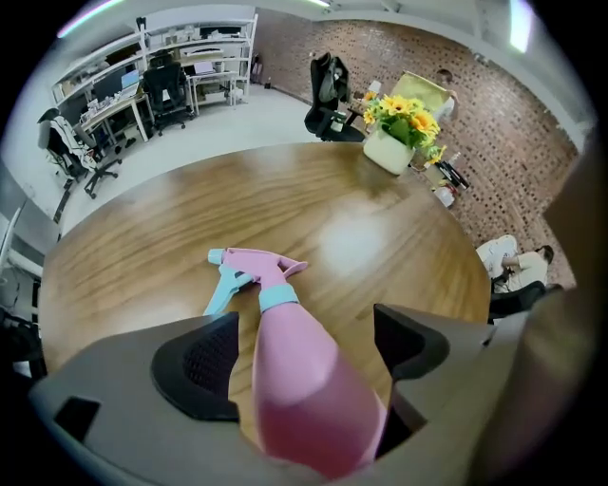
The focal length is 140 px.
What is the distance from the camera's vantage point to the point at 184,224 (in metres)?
0.144

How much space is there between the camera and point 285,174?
0.222m

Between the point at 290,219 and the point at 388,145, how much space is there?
0.315 metres

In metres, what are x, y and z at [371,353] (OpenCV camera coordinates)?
(0.071, 0.120, 0.121)

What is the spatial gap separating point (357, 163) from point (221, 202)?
0.970 ft

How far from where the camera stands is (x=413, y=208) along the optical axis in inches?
10.58

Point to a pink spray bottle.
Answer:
[286, 362]

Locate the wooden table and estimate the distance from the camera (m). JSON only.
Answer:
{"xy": [190, 238], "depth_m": 0.139}

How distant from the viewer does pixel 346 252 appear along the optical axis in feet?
0.570

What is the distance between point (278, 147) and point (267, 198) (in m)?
0.149

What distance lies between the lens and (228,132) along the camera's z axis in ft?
5.078

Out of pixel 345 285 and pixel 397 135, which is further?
pixel 397 135

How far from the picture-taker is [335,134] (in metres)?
1.171

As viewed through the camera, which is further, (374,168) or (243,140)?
(243,140)

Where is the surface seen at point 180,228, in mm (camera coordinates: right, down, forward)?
(-152, -16, 141)

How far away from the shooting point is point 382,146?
290mm

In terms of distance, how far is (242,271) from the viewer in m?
0.124

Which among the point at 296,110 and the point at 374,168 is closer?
the point at 374,168

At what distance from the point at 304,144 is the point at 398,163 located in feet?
0.780
